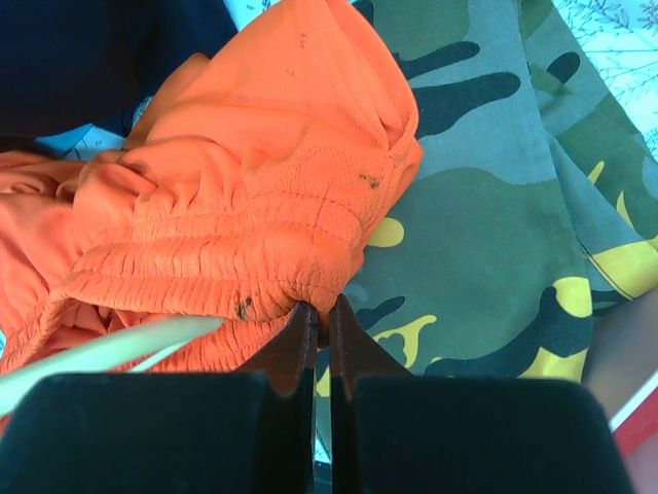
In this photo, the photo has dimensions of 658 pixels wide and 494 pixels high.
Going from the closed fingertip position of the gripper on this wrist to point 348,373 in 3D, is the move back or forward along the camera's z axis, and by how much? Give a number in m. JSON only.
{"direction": "back", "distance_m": 0.073}

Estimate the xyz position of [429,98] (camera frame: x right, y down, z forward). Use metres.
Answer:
(0.054, -0.082, 0.216)

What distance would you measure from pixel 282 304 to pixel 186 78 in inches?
7.39

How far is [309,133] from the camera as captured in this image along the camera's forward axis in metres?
0.147

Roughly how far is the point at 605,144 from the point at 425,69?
104mm

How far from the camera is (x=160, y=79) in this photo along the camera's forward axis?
0.267 m

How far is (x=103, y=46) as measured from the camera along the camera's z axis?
7.15 inches

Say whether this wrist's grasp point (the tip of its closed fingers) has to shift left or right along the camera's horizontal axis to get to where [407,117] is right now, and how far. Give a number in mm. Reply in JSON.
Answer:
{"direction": "right", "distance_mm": 29}

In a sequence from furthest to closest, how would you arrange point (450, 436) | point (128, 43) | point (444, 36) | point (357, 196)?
point (128, 43) → point (444, 36) → point (357, 196) → point (450, 436)

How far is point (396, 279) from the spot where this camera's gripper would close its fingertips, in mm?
106

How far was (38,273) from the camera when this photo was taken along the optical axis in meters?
0.233

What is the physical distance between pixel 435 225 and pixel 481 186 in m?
0.033

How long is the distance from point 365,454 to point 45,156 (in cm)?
35.1

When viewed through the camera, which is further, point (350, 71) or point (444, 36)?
point (444, 36)

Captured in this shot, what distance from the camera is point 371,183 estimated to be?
0.463 feet

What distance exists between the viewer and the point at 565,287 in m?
0.224

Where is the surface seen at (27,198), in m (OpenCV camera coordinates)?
(-0.181, -0.032, 0.240)

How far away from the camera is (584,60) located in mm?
225

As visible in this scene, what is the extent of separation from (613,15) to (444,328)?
0.659 ft

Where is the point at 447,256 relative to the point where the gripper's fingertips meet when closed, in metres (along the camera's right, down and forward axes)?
(0.071, -0.016, 0.088)

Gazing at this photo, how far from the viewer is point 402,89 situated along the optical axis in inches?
5.43

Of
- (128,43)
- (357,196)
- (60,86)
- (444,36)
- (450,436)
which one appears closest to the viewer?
(450,436)

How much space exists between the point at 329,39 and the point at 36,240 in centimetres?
19.9

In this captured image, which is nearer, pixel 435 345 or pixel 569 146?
pixel 569 146

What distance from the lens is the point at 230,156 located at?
156 mm

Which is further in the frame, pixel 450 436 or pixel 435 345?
pixel 435 345

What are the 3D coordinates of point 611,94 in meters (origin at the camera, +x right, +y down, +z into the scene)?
(0.160, -0.089, 0.227)
